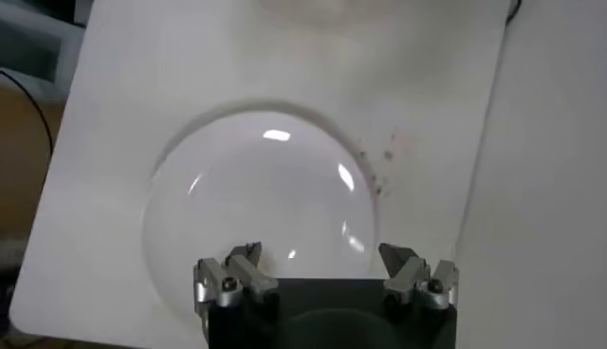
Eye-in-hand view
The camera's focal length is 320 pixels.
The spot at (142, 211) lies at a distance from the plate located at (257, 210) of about 15 cm.
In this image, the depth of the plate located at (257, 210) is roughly 46 cm.
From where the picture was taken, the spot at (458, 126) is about 52 cm away.
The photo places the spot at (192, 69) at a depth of 45 cm.
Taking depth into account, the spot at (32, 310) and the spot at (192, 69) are 38 cm apart.
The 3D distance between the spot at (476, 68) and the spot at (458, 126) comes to 10 cm.
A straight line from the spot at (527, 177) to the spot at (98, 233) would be 58 cm long.
